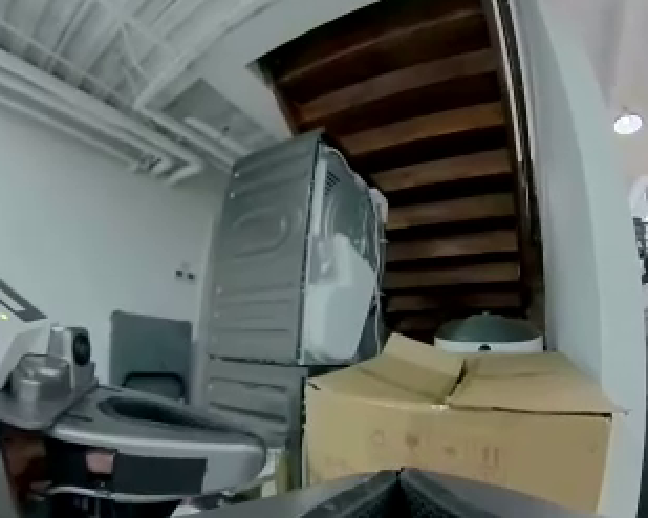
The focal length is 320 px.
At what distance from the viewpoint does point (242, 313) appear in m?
1.110

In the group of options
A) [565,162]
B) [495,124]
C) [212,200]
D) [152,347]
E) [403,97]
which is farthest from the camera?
[212,200]

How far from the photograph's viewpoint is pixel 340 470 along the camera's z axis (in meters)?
0.479

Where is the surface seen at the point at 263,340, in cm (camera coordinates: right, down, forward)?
(-20.4, 26.1, 102.0)

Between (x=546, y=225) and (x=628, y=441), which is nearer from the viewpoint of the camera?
(x=628, y=441)

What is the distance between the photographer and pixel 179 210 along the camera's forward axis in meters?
2.760

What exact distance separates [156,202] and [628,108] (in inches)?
266.33

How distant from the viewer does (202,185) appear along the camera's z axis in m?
2.987

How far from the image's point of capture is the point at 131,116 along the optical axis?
2232 millimetres

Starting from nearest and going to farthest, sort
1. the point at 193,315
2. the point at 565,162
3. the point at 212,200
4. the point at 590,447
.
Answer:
1. the point at 590,447
2. the point at 565,162
3. the point at 193,315
4. the point at 212,200

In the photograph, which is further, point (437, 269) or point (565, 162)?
point (437, 269)

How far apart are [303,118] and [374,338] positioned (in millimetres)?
1393

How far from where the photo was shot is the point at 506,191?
1729 millimetres

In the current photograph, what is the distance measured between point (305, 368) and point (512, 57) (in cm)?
193.2

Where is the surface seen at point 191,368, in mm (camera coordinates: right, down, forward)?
(-1095, 839, 2445)

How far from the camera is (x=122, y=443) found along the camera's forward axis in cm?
11.3

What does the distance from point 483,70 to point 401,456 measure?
1.656 m

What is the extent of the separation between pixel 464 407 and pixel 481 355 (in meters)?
0.567

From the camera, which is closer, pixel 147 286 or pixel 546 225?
pixel 546 225

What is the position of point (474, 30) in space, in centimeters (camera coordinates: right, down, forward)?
(64.3, -112.0, 126.3)

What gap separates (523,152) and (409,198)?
79.3 cm

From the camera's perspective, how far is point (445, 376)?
2.807ft

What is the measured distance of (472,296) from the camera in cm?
234.2
